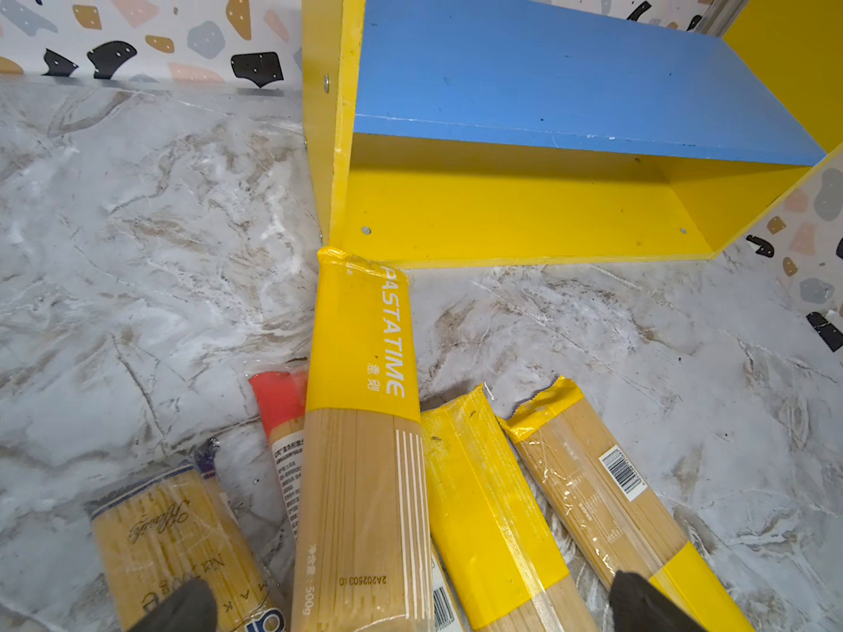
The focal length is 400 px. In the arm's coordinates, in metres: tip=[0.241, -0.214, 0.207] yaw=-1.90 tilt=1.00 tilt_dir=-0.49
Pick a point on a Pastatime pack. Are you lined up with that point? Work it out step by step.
Pastatime pack: at (361, 470)
Going straight down, the gripper lands at: (348, 615)
Offset right in the picture ~ 0.004 m
Offset up in the picture ~ 0.076 m
Picture right, in the arm's axes = (cos(yaw), sin(yaw)) = (cos(-1.90), sin(-1.90)) = (-0.323, -0.946)
Picture up, in the arm's axes = (-sin(yaw), cos(yaw)) = (0.946, -0.323)
Move = offset right * picture right + offset up * picture up = 0.004 * (-0.323, -0.946) + 0.076 * (0.946, -0.323) = (0.071, -0.028) m
Target = tip + move = (0.241, -0.214) + (0.071, -0.028) = (0.312, -0.242) m
Distance to move = sqrt(0.071**2 + (-0.028)**2) = 0.076 m
Lined up (within 0.02 m)? 0.076 >= 0.02, so no
